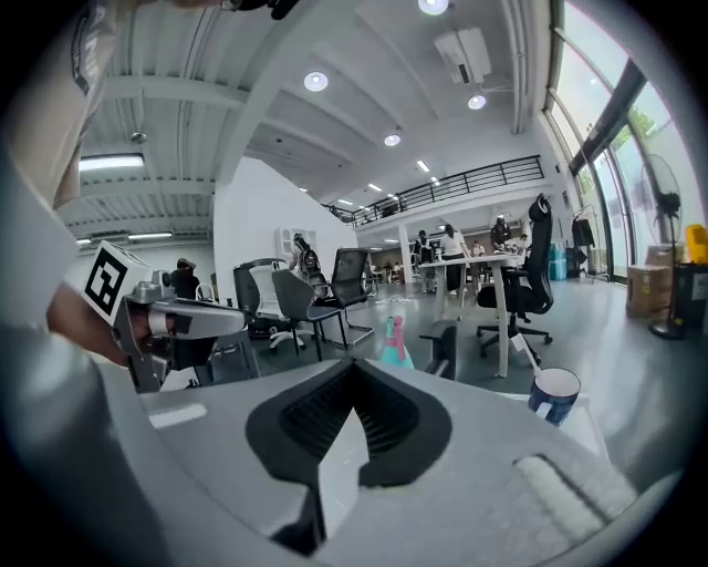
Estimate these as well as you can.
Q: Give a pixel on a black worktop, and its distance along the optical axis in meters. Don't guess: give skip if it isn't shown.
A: skip
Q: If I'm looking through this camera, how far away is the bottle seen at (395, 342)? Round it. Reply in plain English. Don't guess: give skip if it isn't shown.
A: That's 0.3 m.
